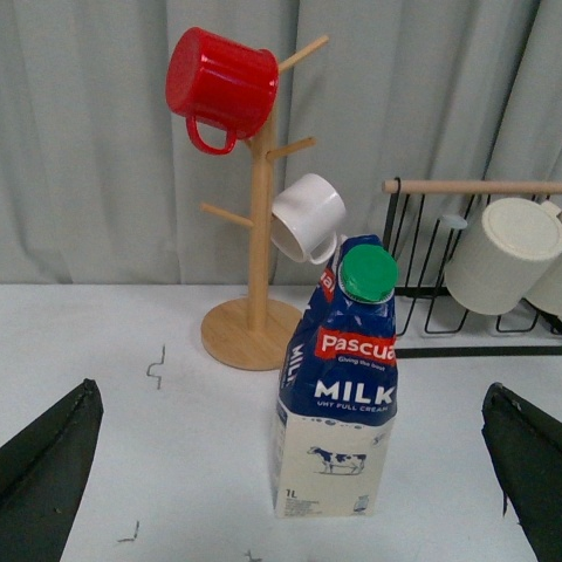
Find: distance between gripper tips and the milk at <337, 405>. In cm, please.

18.3 cm in a straight line.

